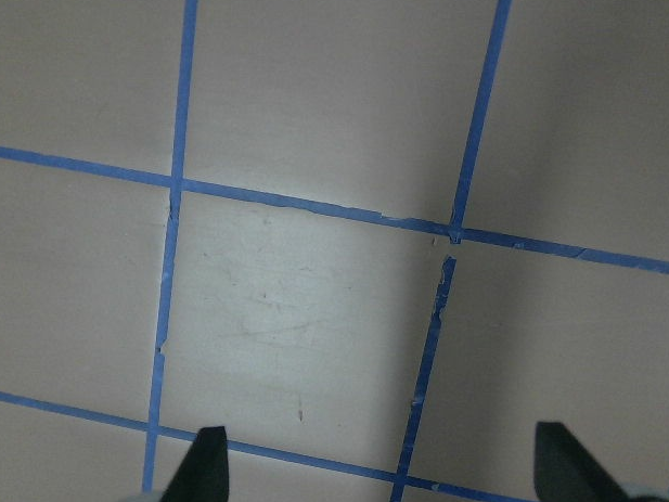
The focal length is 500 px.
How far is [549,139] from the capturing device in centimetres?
39.6

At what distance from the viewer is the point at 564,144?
0.396m

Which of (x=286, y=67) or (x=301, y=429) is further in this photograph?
(x=301, y=429)

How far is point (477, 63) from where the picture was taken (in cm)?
39.0

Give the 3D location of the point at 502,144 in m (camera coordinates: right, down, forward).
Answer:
(0.134, -0.085, 0.400)

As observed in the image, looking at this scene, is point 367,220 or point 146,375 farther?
point 146,375

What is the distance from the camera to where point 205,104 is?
41.7 cm

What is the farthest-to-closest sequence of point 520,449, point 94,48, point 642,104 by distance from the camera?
point 520,449 > point 94,48 > point 642,104

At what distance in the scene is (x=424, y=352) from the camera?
1.454 feet

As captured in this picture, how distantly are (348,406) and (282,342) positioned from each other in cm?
8.5

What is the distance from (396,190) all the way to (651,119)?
20.2cm

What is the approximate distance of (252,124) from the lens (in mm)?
416

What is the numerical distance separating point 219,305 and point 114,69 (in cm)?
21.6

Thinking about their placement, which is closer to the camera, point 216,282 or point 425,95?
point 425,95

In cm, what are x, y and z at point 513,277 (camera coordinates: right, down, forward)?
(15.0, 2.2, 42.1)

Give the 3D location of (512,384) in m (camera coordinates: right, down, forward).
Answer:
(0.157, 0.118, 0.441)

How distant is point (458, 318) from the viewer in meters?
0.434

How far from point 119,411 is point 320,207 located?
28.0 centimetres

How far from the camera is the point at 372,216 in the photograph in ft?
1.385

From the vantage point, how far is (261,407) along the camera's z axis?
1.541 ft

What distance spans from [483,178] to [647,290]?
16.6cm

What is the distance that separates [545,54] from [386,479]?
39.2cm

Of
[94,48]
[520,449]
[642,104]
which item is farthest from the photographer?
[520,449]
